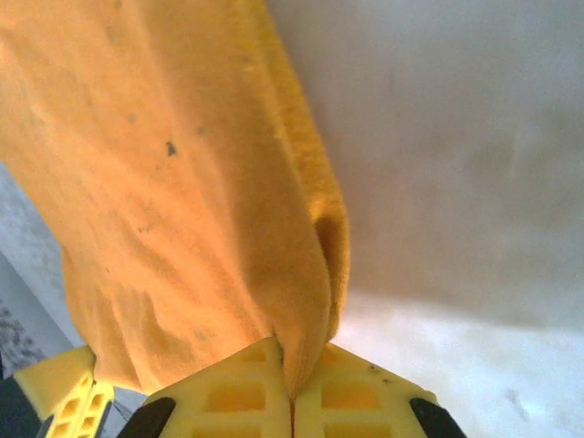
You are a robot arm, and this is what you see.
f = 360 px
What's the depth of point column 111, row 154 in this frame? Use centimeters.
13.7 cm

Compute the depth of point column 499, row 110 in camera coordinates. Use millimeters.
61 mm

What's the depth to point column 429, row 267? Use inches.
3.4 in

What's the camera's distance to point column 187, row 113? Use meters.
0.094 m

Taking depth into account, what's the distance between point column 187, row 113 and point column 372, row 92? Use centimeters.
4.9 cm

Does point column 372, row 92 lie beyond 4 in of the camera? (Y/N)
N

